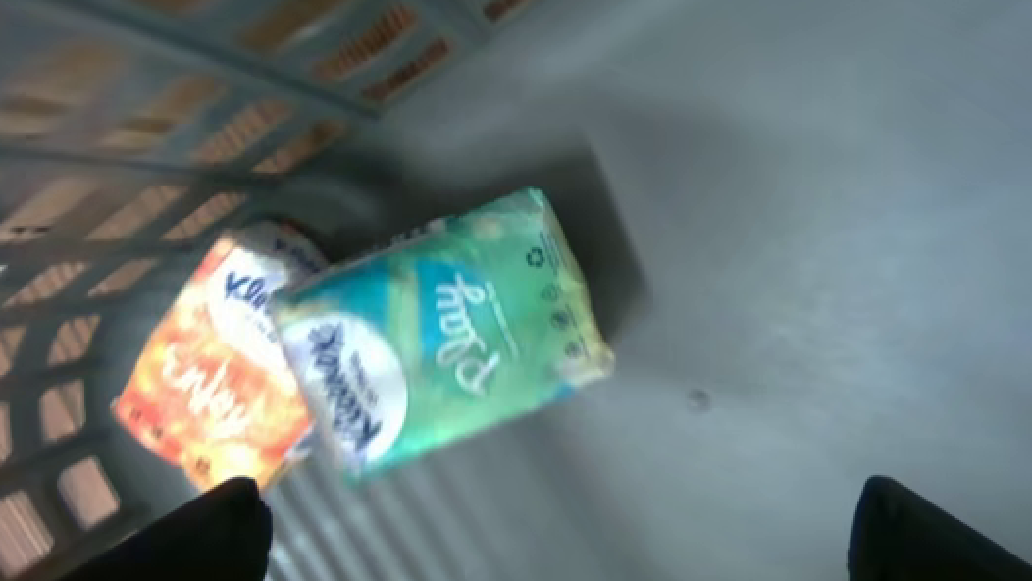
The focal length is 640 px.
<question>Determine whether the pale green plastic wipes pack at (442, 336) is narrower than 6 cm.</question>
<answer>Yes.</answer>
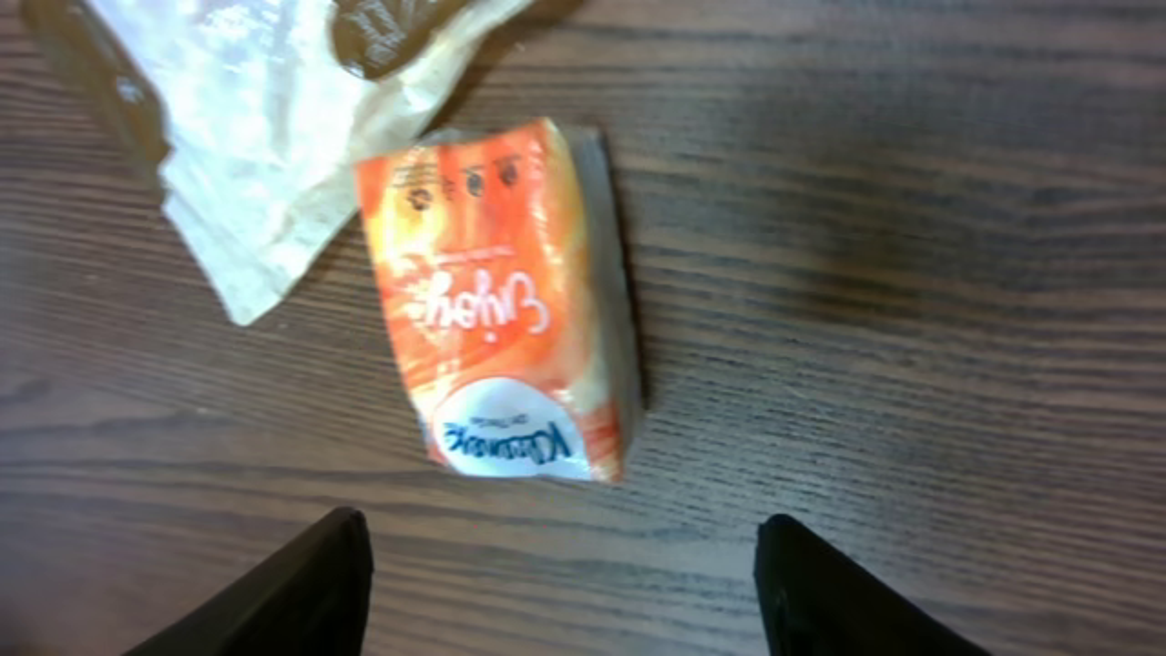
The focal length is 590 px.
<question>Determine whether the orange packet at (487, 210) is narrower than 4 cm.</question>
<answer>No.</answer>
